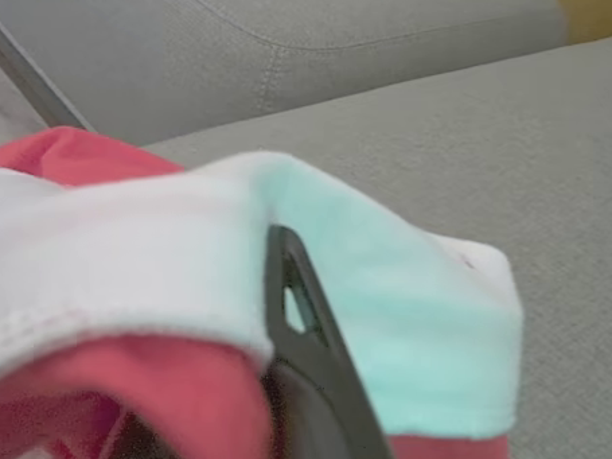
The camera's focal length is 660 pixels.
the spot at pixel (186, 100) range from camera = 0.635 m
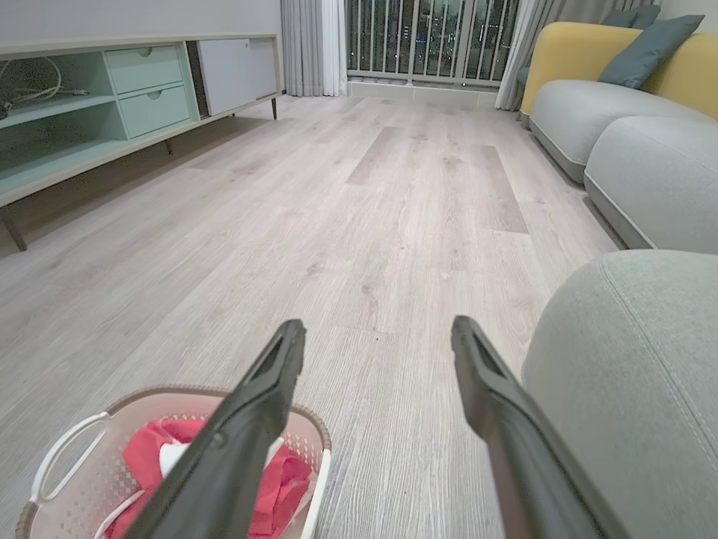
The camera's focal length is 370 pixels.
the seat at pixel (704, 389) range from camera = 0.271 m
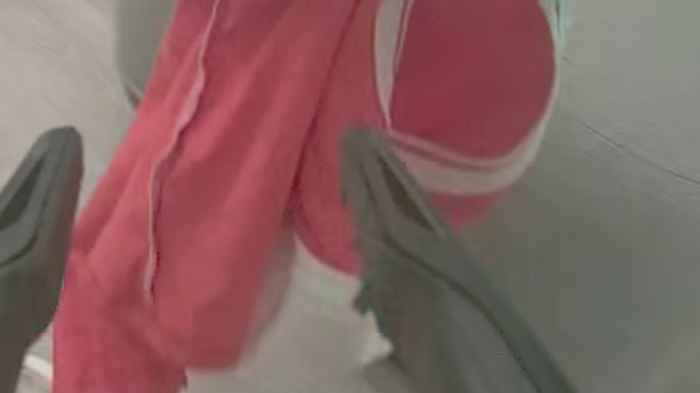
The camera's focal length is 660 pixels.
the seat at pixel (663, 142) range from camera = 0.455 m
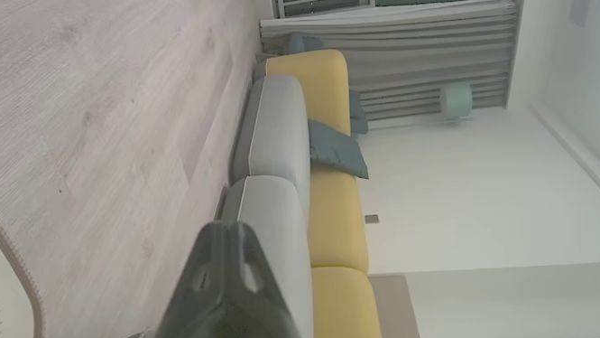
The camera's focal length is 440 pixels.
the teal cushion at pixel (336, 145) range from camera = 3.288 m
